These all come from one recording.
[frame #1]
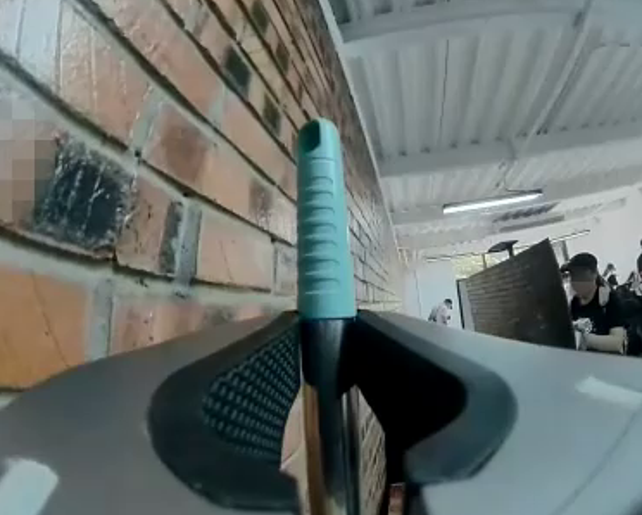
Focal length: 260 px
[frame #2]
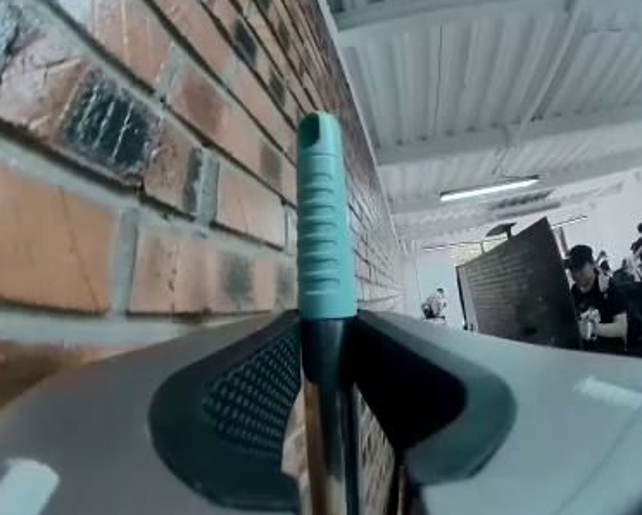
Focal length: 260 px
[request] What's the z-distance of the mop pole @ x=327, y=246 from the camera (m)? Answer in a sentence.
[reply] The camera is separated from the mop pole @ x=327, y=246 by 0.102 meters.
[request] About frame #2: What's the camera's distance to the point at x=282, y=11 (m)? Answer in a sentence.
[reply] The photo places the point at x=282, y=11 at a depth of 0.300 meters.
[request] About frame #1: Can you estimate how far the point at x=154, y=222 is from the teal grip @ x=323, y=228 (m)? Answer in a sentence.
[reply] From the teal grip @ x=323, y=228 to the point at x=154, y=222 it is 0.103 meters.
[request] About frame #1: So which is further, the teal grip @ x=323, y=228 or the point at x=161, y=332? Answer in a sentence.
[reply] Given the teal grip @ x=323, y=228 and the point at x=161, y=332, the farther one from the lens is the point at x=161, y=332.
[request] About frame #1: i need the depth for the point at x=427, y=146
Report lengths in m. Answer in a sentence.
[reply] The photo places the point at x=427, y=146 at a depth of 2.265 meters.
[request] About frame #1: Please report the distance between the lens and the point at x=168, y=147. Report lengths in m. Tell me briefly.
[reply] The depth of the point at x=168, y=147 is 0.143 meters.
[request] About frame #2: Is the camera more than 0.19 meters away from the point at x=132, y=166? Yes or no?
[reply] no
